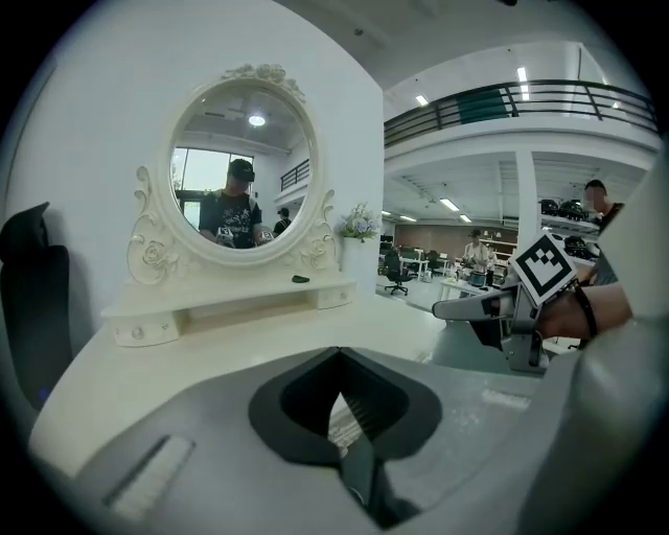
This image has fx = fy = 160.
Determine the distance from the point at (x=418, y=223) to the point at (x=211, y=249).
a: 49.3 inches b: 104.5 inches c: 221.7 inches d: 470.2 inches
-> c
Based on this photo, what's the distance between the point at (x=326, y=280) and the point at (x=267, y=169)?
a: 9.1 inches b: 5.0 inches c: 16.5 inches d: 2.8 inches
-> c
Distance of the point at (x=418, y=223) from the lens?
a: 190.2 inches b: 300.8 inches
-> a
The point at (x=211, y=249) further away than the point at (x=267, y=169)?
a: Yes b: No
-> b
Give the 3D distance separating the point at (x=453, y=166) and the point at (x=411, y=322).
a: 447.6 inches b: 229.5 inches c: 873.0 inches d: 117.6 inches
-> d
